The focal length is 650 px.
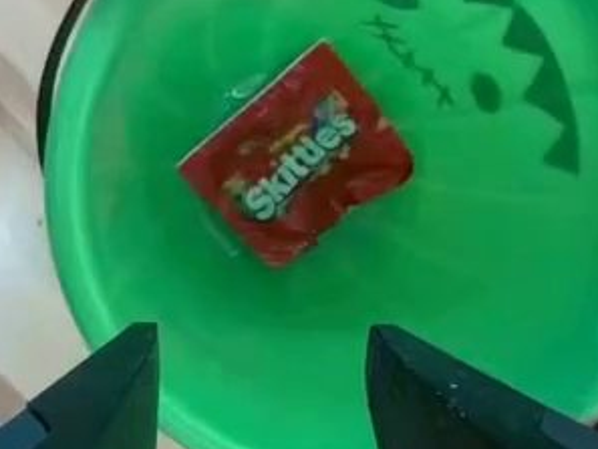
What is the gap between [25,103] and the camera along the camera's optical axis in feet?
0.894

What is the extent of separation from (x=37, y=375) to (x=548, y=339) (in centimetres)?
21.2

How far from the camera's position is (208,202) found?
0.289m

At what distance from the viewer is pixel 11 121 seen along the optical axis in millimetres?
272

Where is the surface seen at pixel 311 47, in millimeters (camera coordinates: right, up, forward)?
(4, 74, 281)

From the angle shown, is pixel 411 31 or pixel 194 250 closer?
pixel 411 31

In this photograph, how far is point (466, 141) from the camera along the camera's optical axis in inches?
10.34

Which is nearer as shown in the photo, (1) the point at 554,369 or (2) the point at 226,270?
(1) the point at 554,369

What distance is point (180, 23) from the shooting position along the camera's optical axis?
19.9 centimetres

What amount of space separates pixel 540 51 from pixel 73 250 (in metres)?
0.150

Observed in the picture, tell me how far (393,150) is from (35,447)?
0.806 feet

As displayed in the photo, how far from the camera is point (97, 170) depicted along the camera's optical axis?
0.163 meters

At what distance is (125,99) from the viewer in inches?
6.98

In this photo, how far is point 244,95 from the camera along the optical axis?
0.943ft

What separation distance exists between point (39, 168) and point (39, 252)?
37 millimetres

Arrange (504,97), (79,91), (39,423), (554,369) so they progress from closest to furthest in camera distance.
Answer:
(39,423) → (79,91) → (554,369) → (504,97)

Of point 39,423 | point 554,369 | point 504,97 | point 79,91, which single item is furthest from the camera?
point 504,97

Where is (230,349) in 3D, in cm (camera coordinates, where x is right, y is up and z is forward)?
(-2.4, -4.3, 22.4)

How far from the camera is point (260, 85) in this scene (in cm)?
28.9

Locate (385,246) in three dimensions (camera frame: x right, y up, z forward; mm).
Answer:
(36, -10, 292)

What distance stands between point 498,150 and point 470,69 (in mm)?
30

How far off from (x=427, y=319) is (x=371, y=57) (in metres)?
0.109

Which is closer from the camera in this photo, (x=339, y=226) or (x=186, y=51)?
(x=186, y=51)
